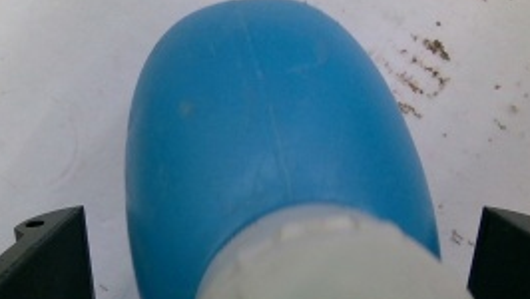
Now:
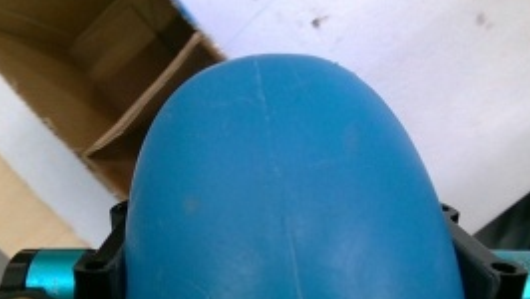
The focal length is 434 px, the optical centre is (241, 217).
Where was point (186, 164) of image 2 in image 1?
moved
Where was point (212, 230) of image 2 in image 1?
moved
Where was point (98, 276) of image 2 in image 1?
on the gripper
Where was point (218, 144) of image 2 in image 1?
moved
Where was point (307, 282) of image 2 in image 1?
moved
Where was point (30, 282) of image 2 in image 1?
on the gripper
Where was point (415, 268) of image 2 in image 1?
moved
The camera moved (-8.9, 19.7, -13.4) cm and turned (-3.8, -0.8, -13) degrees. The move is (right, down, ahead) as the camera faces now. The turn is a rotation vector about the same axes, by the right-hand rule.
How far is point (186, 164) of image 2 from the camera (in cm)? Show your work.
Same point in image 1: it moved, so can't triangulate
Depth by eye ≈ 8.1 cm
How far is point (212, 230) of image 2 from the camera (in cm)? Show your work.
Same point in image 1: it moved, so can't triangulate
Depth by eye ≈ 7.4 cm
